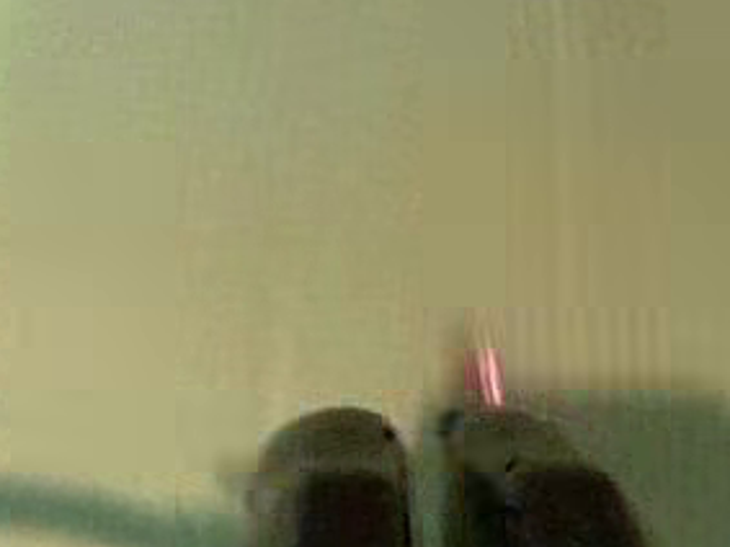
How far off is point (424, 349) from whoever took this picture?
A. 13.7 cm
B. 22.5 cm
A
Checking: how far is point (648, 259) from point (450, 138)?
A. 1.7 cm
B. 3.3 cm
B
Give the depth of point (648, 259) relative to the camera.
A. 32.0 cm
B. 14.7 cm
B
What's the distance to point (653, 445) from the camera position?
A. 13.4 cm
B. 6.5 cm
A
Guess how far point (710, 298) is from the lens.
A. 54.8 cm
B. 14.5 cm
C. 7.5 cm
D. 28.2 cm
B
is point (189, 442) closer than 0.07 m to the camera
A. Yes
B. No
B
